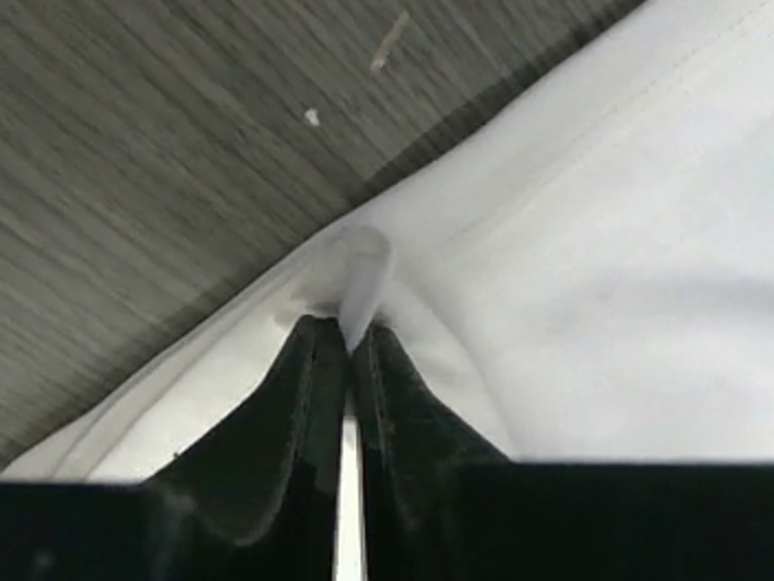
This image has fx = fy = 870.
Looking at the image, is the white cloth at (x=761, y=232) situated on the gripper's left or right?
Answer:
right
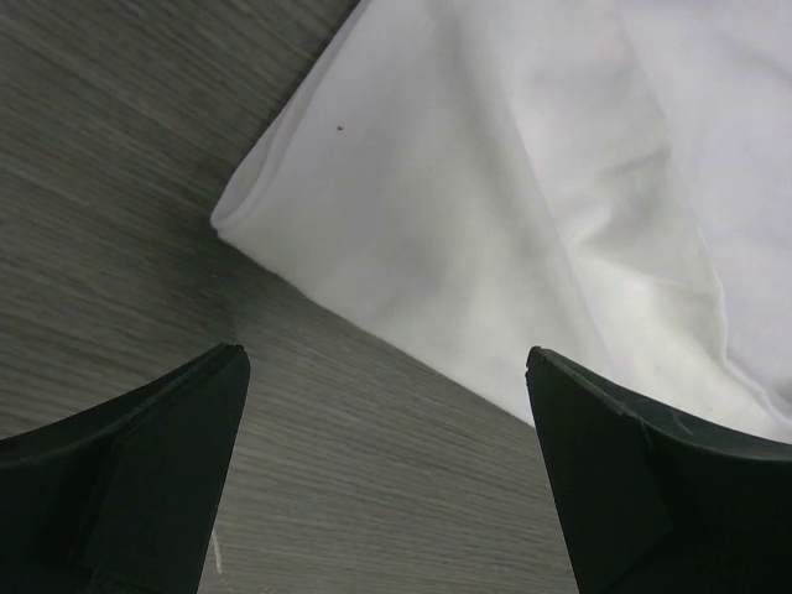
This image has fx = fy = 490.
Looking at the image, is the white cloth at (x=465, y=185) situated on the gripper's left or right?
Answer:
right
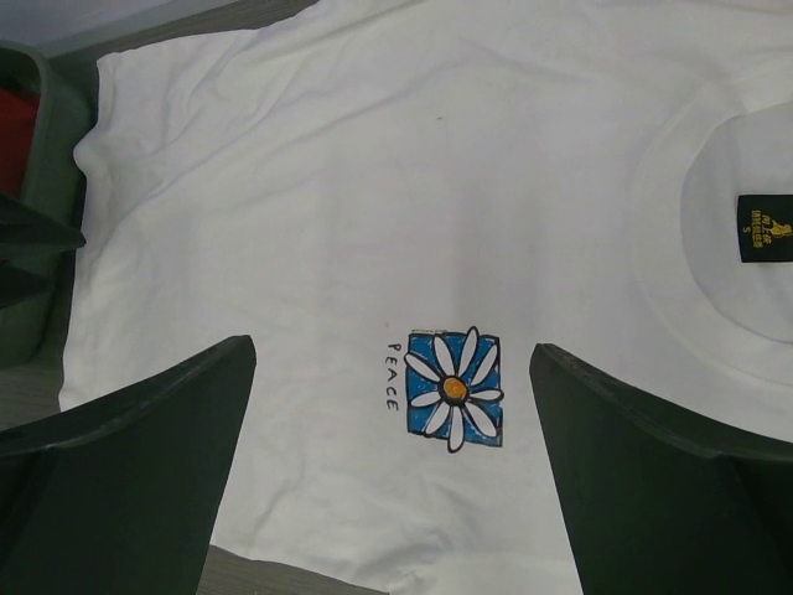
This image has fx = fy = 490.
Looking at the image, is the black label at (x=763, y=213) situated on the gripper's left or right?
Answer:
right
